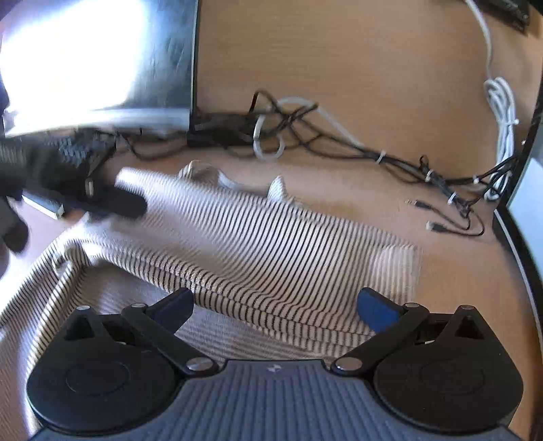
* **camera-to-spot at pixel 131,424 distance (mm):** 34
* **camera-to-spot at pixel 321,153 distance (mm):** 344
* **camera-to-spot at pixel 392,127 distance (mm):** 307
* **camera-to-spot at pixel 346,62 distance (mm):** 276
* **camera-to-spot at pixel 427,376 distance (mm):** 48
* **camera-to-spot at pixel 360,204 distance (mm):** 267
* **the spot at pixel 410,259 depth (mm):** 160
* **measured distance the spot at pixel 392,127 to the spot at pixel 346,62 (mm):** 110
